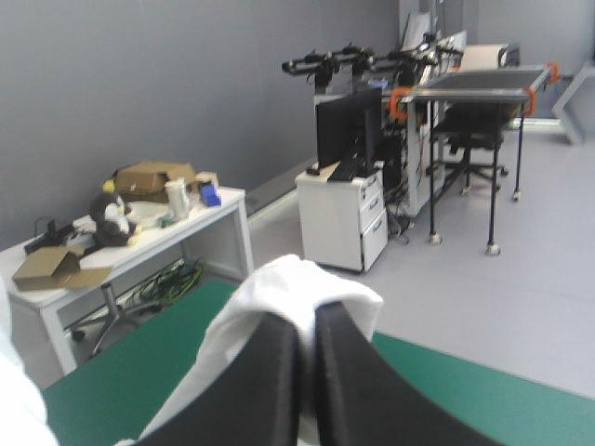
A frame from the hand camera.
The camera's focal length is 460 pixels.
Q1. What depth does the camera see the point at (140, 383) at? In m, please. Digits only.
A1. 0.90

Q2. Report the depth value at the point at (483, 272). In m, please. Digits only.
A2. 2.52

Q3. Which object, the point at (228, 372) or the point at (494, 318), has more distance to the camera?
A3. point at (494, 318)

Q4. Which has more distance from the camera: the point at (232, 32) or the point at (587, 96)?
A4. point at (587, 96)

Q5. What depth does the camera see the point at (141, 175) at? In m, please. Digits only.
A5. 2.14

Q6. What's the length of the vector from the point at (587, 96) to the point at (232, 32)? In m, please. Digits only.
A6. 3.46

